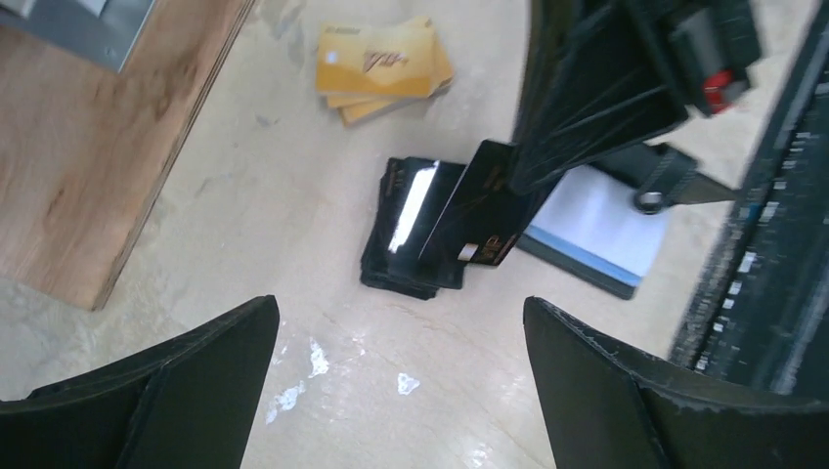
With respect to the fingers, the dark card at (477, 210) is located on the right.
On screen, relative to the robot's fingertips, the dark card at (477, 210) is higher.
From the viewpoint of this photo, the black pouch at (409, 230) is 30 cm away.
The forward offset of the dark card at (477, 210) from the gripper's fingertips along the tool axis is 8 cm.
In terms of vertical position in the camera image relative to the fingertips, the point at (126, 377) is further down.
